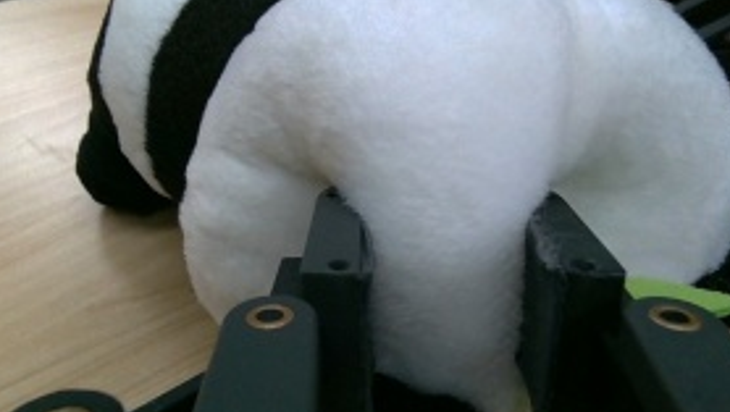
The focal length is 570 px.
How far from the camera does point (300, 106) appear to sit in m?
0.09

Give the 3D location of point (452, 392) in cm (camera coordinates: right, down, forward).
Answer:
(1.6, 3.3, 10.0)

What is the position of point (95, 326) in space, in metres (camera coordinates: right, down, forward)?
(-0.098, 0.044, 0.208)

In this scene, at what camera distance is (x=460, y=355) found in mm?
97

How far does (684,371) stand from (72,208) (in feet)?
0.81

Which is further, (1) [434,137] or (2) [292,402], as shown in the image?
(1) [434,137]

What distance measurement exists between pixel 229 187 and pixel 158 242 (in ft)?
0.48

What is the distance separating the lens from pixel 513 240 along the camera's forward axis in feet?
0.30

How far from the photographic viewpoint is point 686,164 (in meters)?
0.11

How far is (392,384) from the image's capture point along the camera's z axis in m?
0.10

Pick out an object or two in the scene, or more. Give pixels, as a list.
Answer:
- green tag (684, 295)

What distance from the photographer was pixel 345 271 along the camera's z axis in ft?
0.25

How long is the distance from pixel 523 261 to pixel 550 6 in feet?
0.14

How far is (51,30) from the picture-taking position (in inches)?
13.51

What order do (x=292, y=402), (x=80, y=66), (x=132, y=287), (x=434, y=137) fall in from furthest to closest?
1. (x=80, y=66)
2. (x=132, y=287)
3. (x=434, y=137)
4. (x=292, y=402)

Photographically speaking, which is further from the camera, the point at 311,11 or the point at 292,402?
the point at 311,11

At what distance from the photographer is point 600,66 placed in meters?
0.10
